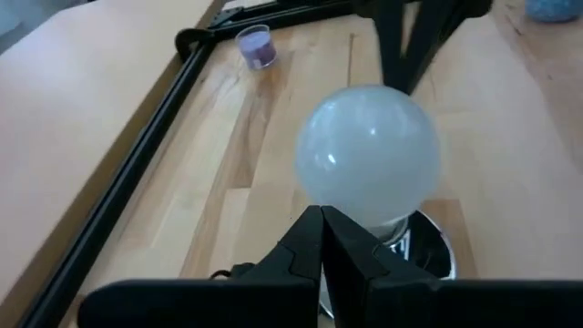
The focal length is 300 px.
The bulb at (368, 167) is how far from the camera? 10.9 cm
Estimate the camera's range to pixel (66, 74). 63.1 cm
What distance separates pixel (133, 53) from the camera? 59.9 cm
Nearer to camera: pixel (179, 182), or pixel (88, 138)? pixel (179, 182)
camera to pixel (235, 155) distance pls 32.8 cm
Tell me the distance from the viewpoint to pixel (500, 86). 29.1 cm
What distance is pixel (59, 265) from the camera at? 27.0 cm
Roughly how far is the bulb at (368, 167) from pixel (235, 155) in the actual scene? 23.9 cm
